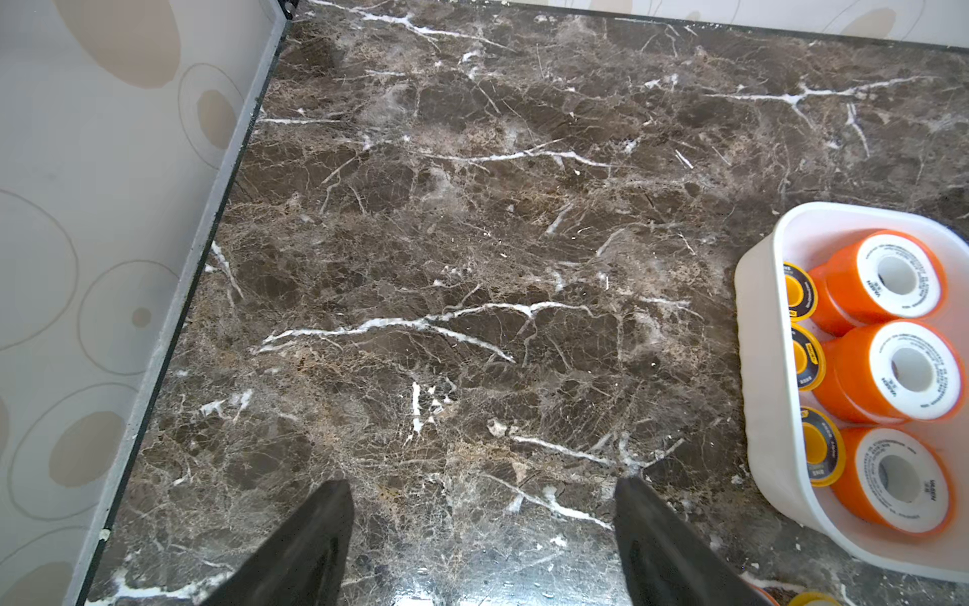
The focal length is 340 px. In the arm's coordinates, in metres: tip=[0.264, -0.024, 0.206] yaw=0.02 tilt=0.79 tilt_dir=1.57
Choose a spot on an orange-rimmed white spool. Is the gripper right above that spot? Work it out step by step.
Orange-rimmed white spool: at (879, 495)
Where the gripper would land: (477, 447)
Gap right in the image ≈ 0.303 m
Gap up in the image ≈ -0.033 m
Image right, in the arm's axes = (cos(yaw), sin(yaw)) = (cos(0.02), sin(0.02)) = (1.000, 0.020)
Image up, in the arm's axes = (-sin(yaw), cos(yaw)) = (-0.020, 1.000)
Move = gap right × image right + gap up × image up = 0.303 × (1.000, 0.020) + (-0.033) × (-0.020, 1.000) = (0.304, -0.027) m
New position = tip + move = (0.264, -0.024) + (0.304, -0.027) = (0.568, -0.051) m
Length of the move = √(0.304² + (-0.027)²) = 0.305 m
Lined up (within 0.02 m)? 0.305 ≥ 0.02, so no
